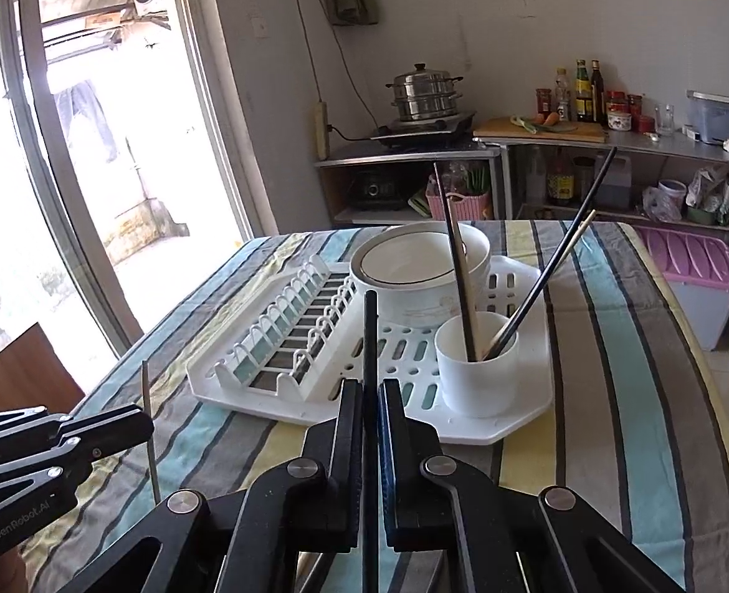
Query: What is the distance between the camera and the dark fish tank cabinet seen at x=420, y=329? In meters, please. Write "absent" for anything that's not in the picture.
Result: absent
